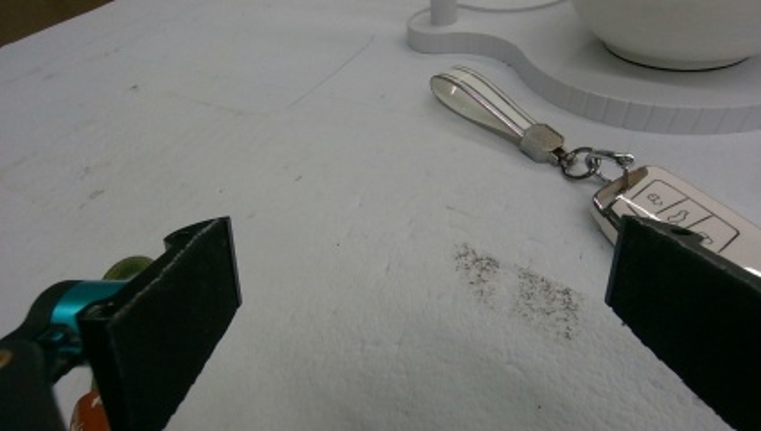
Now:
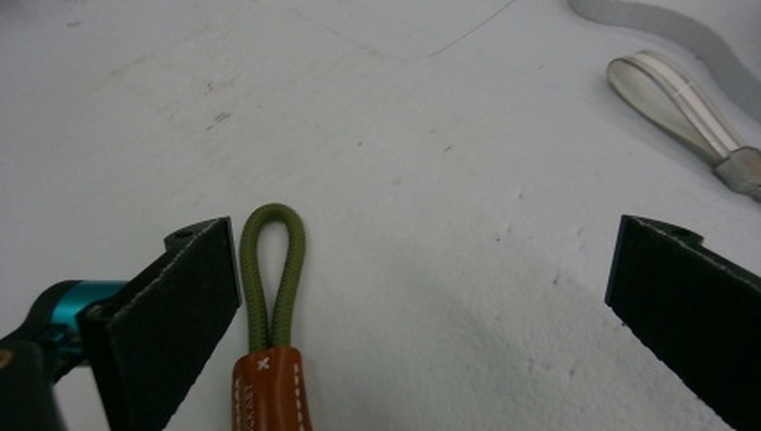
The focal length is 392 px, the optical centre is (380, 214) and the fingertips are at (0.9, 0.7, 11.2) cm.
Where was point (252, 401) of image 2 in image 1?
out of view
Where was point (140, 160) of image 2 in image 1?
[10, 248]
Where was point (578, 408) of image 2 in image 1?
[404, 373]
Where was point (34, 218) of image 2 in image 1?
out of view
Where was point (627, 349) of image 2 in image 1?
[447, 311]
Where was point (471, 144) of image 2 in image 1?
[318, 171]
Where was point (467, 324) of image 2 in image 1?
[307, 322]
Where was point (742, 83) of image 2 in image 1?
[536, 78]
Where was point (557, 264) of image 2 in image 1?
[389, 254]
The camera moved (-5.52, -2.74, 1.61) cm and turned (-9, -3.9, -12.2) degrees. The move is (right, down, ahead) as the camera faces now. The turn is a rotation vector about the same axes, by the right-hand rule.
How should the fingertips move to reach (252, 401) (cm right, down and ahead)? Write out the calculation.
Match in image 1: out of view, so can't triangulate
Estimated depth ~ 11.9 cm
Right of the camera = (x - centre x) * depth / focal length = (252 - 380) * 11.9 / 392 = -3.9 cm
Down from the camera = (y - centre y) * depth / focal length = (401 - 214) * 11.9 / 392 = 5.7 cm
Offset = (right, down, depth) - fingertips = (-3.9, 5.7, 11.9) - (0.9, 0.7, 11.2) = (-4.8, 5.0, 0.7) cm
Would closing now pinch that exact spot? no
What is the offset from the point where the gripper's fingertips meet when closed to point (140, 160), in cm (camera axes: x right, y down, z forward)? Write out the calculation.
Match in image 1: (10, 248)
Lens distortion: small
Corrected for the turn = (10, 248) rotated by (9, 3.9, 12.2) degrees = (60, 114)
Disparity in x = 60 - 140 = -80 px
Pixels from centre = 60 - 380 = -320 px
Depth = (focal length * move right - pixels from centre * move ahead) / disparity = (392 * (-5.52) - (-320) * 1.61) / (-80) = (-2163.84 - (-515.2)) / (-80) = -1648.64 / (-80) = 20.6 cm
Right of the camera = (x - centre x) * depth / focal length = (140 - 380) * 20.6 / 392 = -12.6 cm
Down from the camera = (y - centre y) * depth / focal length = (160 - 214) * 20.6 / 392 = -2.8 cm
Offset = (right, down, depth) - fingertips = (-12.6, -2.8, 20.6) - (0.9, 0.7, 11.2) = (-13.5, -3.5, 9.4) cm
Would closing now pinch that exact spot? no
